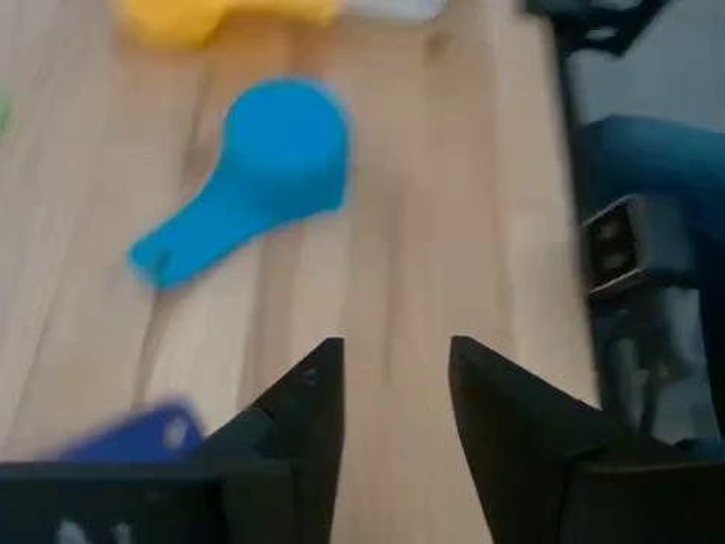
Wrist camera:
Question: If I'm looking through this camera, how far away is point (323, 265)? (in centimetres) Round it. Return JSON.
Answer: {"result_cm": 27}

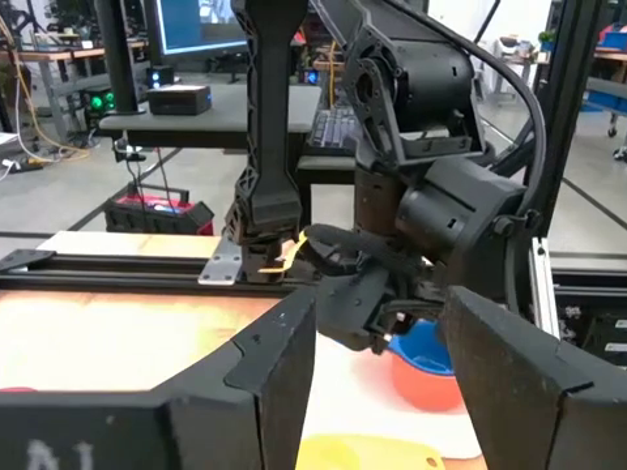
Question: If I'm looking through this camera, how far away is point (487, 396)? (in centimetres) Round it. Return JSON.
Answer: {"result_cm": 8}

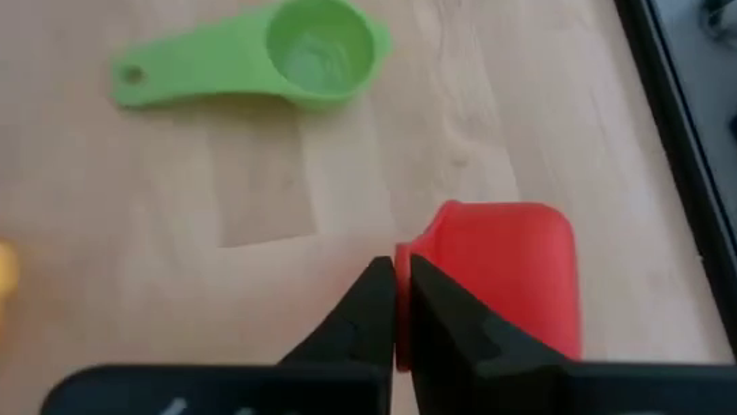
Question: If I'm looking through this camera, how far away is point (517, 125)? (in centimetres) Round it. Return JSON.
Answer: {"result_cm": 30}

